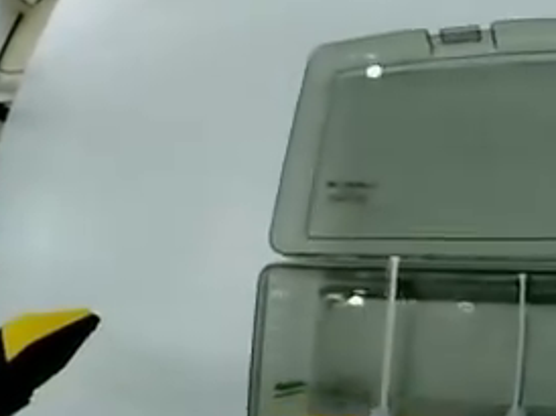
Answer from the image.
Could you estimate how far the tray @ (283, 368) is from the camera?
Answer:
18.7 cm
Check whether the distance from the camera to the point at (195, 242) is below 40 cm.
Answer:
yes
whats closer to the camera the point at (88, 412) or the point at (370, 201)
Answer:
the point at (370, 201)
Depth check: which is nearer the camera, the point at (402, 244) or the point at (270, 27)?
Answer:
the point at (402, 244)
